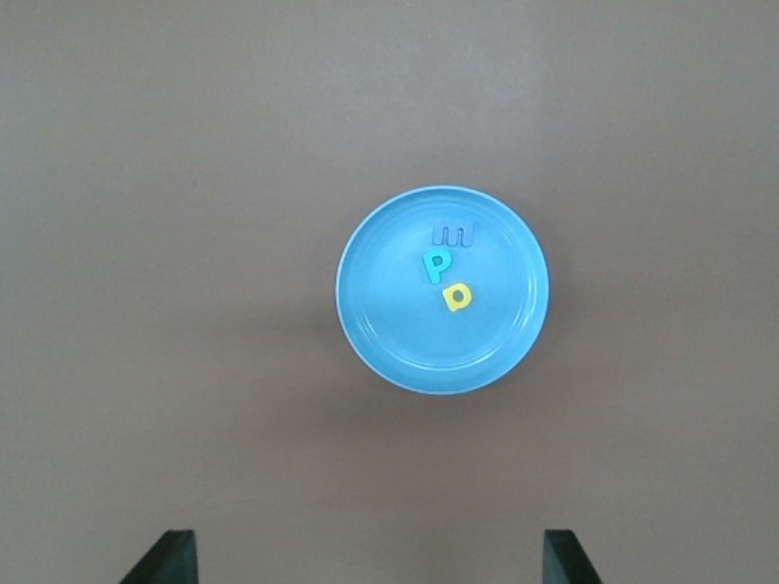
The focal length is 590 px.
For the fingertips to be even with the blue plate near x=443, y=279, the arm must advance 40.0 cm.
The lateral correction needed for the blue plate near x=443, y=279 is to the right.
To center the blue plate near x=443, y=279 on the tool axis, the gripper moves 4.2 cm right and 6.6 cm up.
